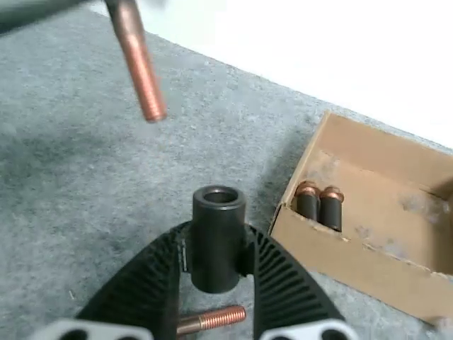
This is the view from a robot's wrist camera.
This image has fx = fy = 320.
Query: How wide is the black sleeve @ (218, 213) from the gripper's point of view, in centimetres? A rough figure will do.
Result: 2 centimetres
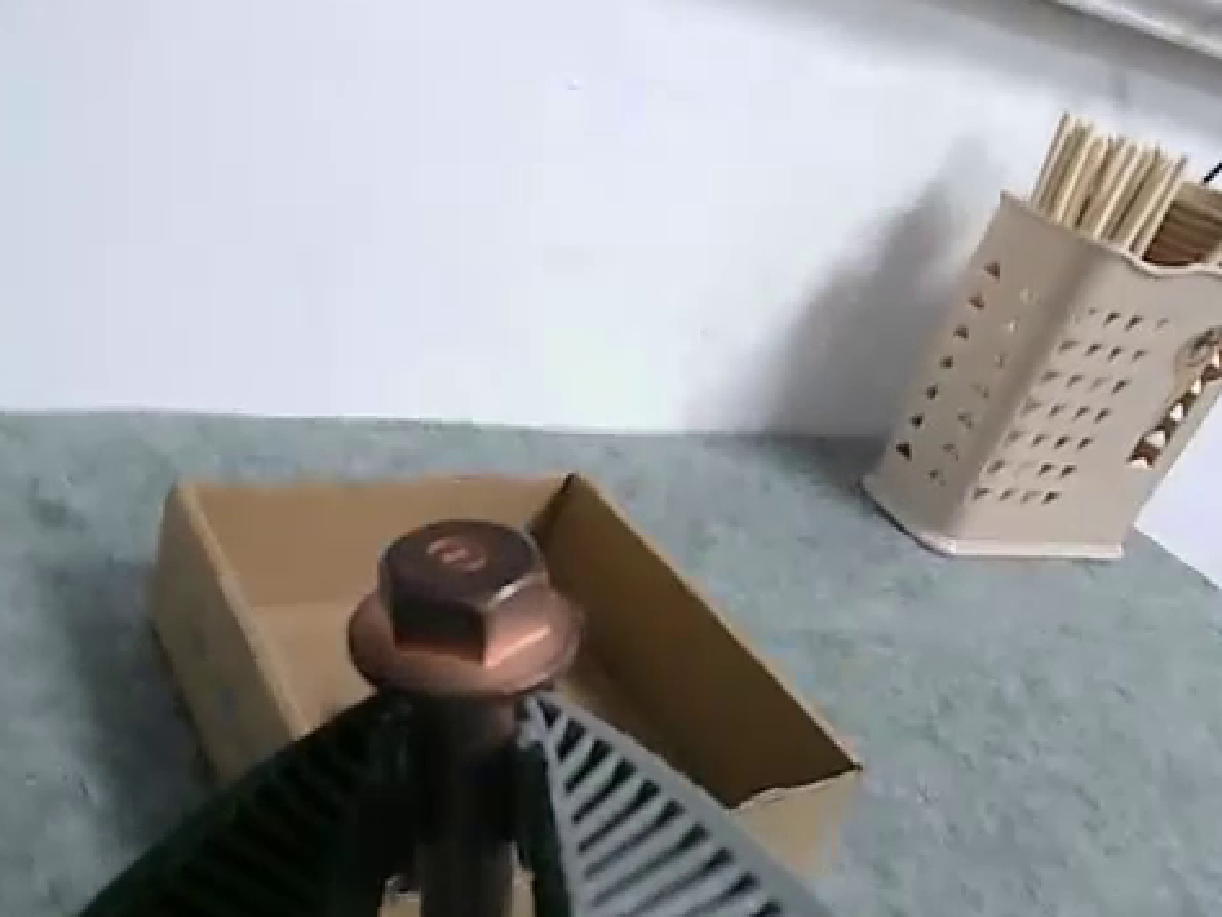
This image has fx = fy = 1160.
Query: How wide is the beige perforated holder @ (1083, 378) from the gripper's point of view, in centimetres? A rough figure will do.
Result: 14 centimetres
